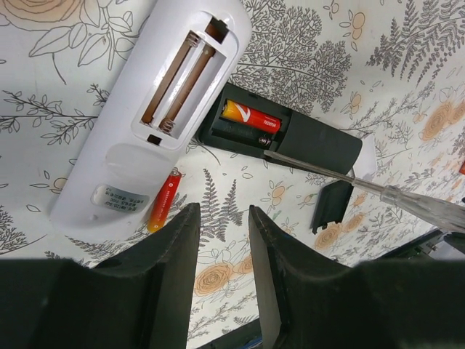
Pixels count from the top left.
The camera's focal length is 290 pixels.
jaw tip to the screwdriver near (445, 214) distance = 106 mm.
